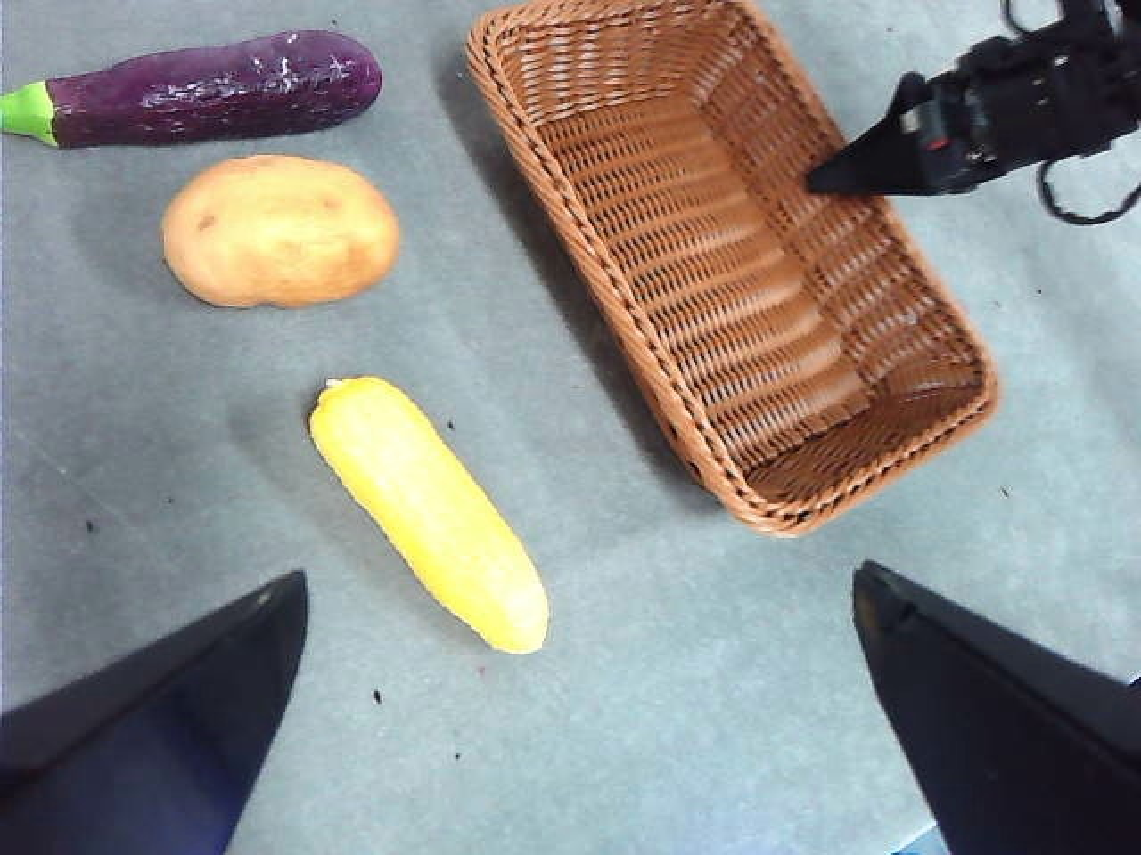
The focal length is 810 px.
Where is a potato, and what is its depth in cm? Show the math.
Location: (291, 232)
Edges: (280, 157), (280, 305)
Apparent size = 305 - 157 = 148 px
Real size ≈ 6.1 cm
Depth = focal length · real size / apparent size = 810 · 6.1 / 148 = 33.4 cm
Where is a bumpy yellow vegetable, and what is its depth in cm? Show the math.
Location: (375, 435)
Edges: (332, 382), (537, 649)
Apparent size = √((537 - 332)² + (649 - 382)²) = 337 px
Real size ≈ 13.6 cm
Depth = focal length · real size / apparent size = 810 · 13.6 / 337 = 32.7 cm
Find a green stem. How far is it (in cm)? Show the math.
Location: (25, 107)
Edges: (28, 84), (28, 134)
Apparent size = 134 - 84 = 50 px
Real size ≈ 2.1 cm
Depth = focal length · real size / apparent size = 810 · 2.1 / 50 = 34.0 cm
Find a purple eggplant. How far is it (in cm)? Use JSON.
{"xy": [298, 81], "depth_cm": 37.9}
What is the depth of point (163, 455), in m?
0.324
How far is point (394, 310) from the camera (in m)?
0.389
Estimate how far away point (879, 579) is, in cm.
12.2
